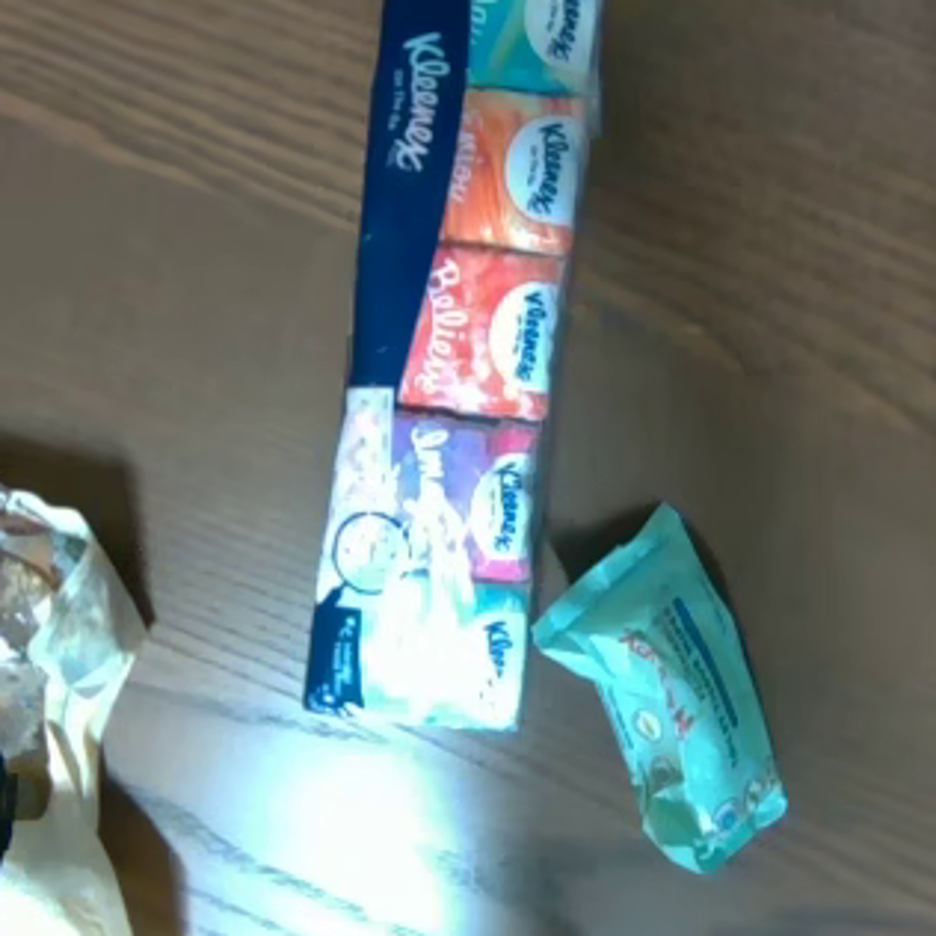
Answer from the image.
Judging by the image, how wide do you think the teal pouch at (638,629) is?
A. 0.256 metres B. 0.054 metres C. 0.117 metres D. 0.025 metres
B

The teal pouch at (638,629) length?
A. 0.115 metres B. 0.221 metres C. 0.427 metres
A

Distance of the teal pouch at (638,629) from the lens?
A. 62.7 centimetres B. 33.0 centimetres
B

